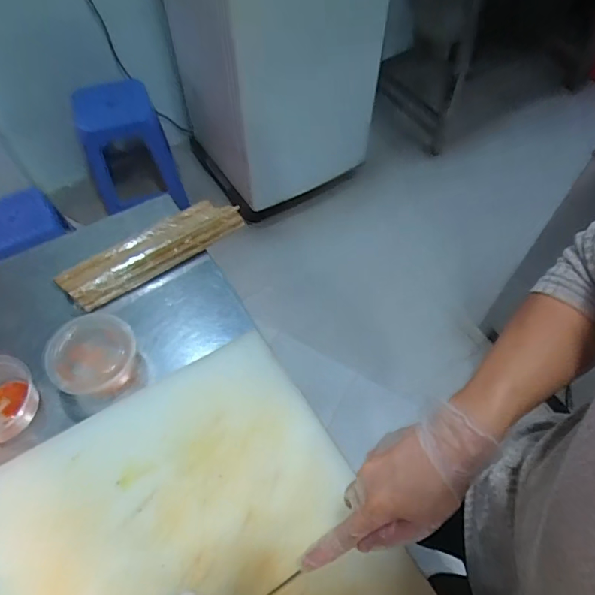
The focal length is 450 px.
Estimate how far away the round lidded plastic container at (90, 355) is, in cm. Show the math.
Endpoints: (43, 354), (137, 354)
Physical size ≈ 12.0 cm
Size in the image = 137 - 43 = 94 px
Distance from the camera = focal length × physical size / size in the image = 450 × 12.0 / 94 = 57.4 cm
